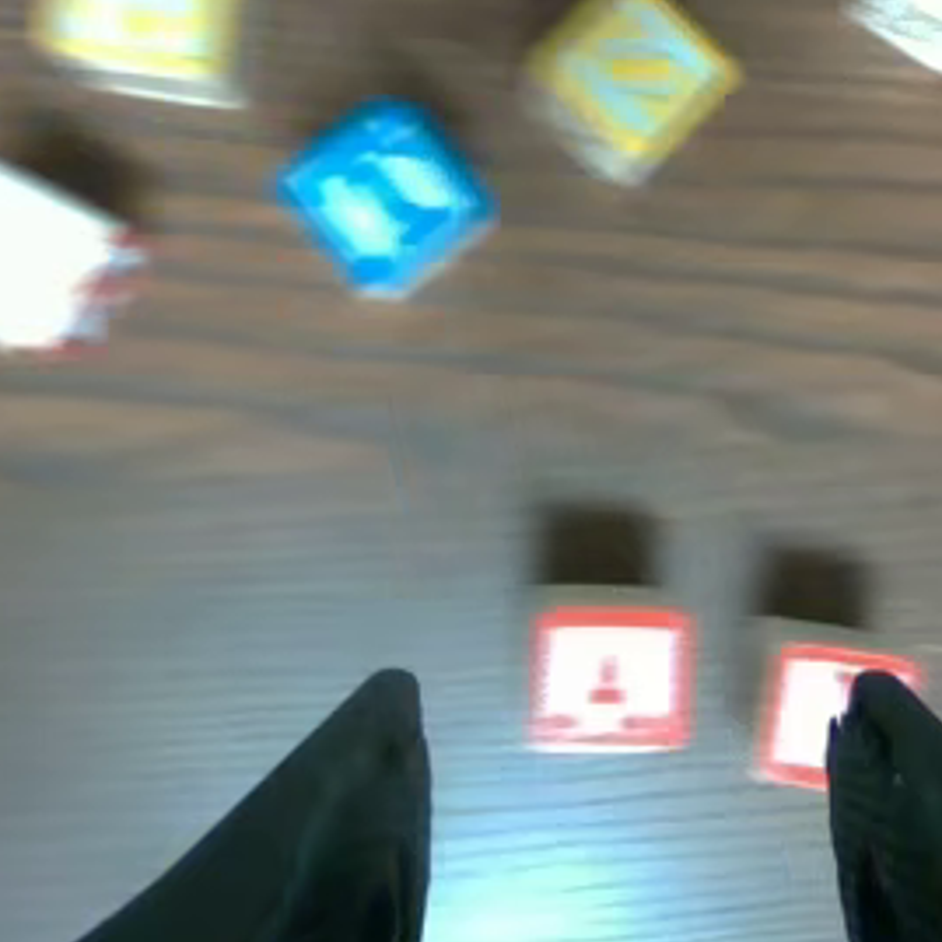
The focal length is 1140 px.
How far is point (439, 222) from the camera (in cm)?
23.5
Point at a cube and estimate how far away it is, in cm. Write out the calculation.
Location: (632, 75)
Opposite edges: (565, 19), (684, 138)
Apparent size = sqrt((684 - 565)^2 + (138 - 19)^2) = 168 px
Physical size ≈ 3.6 cm
Depth = focal length * physical size / apparent size = 1140 * 3.6 / 168 = 24.4 cm
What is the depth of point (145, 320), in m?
0.26
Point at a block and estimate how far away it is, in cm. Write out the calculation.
Location: (383, 190)
Opposite edges: (334, 131), (443, 268)
Apparent size = sqrt((443 - 334)^2 + (268 - 131)^2) = 175 px
Physical size ≈ 3.6 cm
Depth = focal length * physical size / apparent size = 1140 * 3.6 / 175 = 23.5 cm
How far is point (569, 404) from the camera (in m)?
0.27
